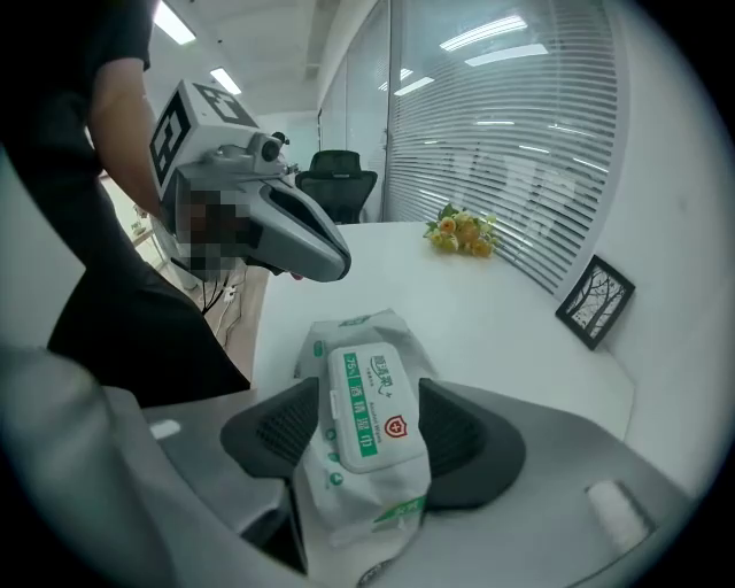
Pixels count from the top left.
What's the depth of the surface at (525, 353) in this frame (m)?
0.205 meters.
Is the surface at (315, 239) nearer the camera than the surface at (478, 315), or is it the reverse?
The surface at (315, 239).
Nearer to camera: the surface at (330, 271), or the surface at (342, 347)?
The surface at (330, 271).
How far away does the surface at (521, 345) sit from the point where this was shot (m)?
0.217 meters.
